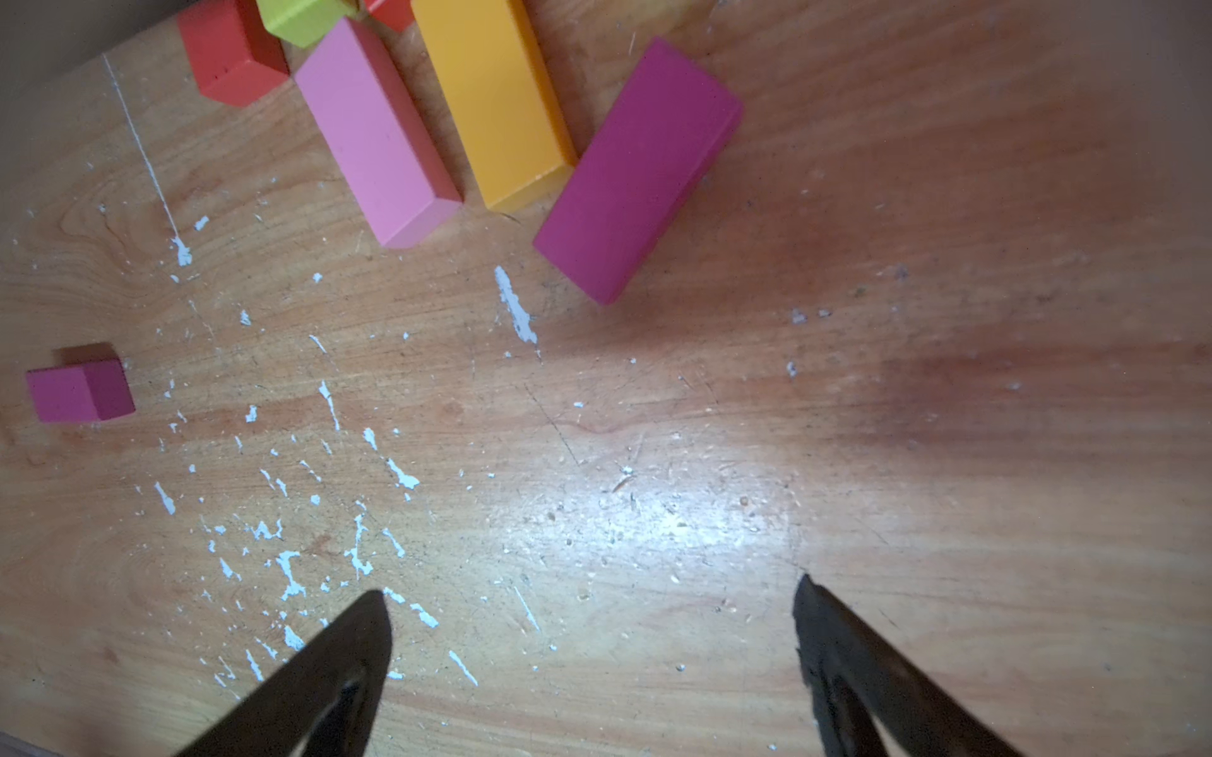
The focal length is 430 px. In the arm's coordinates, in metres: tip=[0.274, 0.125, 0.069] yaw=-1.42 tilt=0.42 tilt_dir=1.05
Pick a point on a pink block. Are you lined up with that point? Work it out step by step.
Pink block: pixel (351, 85)
Going straight down, the gripper lands at: (651, 490)
Error right in the picture ≈ -0.099 m
Error up in the picture ≈ 0.125 m
Picture right, in the arm's axes = (cos(yaw), sin(yaw)) = (cos(-1.42), sin(-1.42)) = (0.150, -0.989)
Picture up, in the arm's axes = (-sin(yaw), cos(yaw)) = (0.989, 0.150)
Move = error right × picture right + error up × picture up = -0.099 × (0.150, -0.989) + 0.125 × (0.989, 0.150) = (0.109, 0.117) m
Goal = tip + move = (0.274, 0.125) + (0.109, 0.117) = (0.383, 0.242) m
Length of the move = √(0.109² + 0.117²) = 0.160 m
Lined up (within 0.02 m)? 0.160 ≥ 0.02, so no
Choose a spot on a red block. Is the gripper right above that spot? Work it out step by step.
Red block: pixel (237, 61)
Going straight down, the gripper lands at: (651, 490)
Error right in the picture ≈ -0.150 m
Error up in the picture ≈ 0.138 m
Picture right, in the arm's axes = (cos(yaw), sin(yaw)) = (cos(-1.42), sin(-1.42)) = (0.150, -0.989)
Picture up, in the arm's axes = (-sin(yaw), cos(yaw)) = (0.989, 0.150)
Move = error right × picture right + error up × picture up = -0.150 × (0.150, -0.989) + 0.138 × (0.989, 0.150) = (0.114, 0.169) m
Goal = tip + move = (0.274, 0.125) + (0.114, 0.169) = (0.388, 0.294) m
Length of the move = √(0.114² + 0.169²) = 0.204 m
Lined up (within 0.02 m)? 0.204 ≥ 0.02, so no
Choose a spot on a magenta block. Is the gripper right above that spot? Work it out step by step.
Magenta block: pixel (95, 400)
Going straight down, the gripper lands at: (651, 490)
Error right in the picture ≈ -0.294 m
Error up in the picture ≈ 0.007 m
Picture right, in the arm's axes = (cos(yaw), sin(yaw)) = (cos(-1.42), sin(-1.42)) = (0.150, -0.989)
Picture up, in the arm's axes = (-sin(yaw), cos(yaw)) = (0.989, 0.150)
Move = error right × picture right + error up × picture up = -0.294 × (0.150, -0.989) + 0.007 × (0.989, 0.150) = (-0.037, 0.292) m
Goal = tip + move = (0.274, 0.125) + (-0.037, 0.292) = (0.237, 0.417) m
Length of the move = √((-0.037)² + 0.292²) = 0.294 m
Lined up (within 0.02 m)? 0.294 ≥ 0.02, so no
